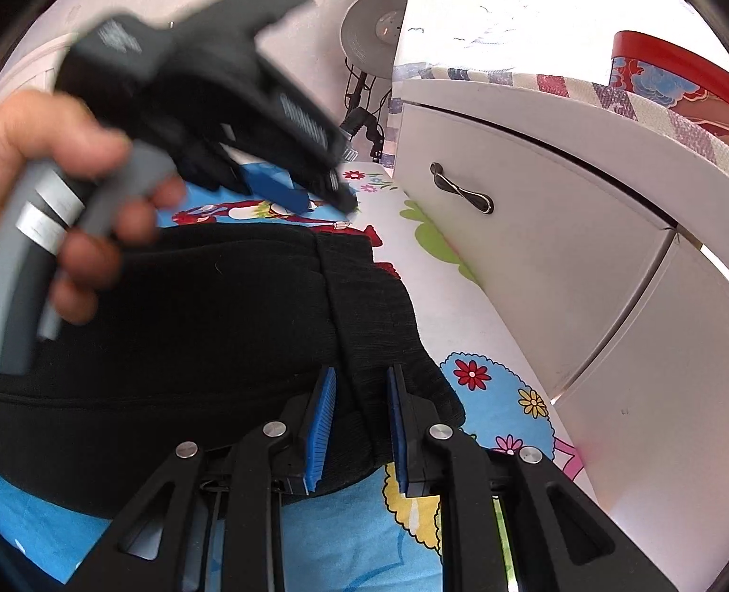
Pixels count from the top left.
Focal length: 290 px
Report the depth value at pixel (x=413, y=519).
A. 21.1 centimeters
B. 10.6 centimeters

B

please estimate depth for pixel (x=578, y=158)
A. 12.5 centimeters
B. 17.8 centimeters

A

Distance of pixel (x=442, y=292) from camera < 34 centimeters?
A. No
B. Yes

B

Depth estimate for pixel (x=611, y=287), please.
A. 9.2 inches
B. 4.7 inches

B

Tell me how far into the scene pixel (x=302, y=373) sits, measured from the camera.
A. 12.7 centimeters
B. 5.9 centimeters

A

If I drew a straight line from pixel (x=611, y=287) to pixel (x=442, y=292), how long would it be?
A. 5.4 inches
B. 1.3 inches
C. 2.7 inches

A

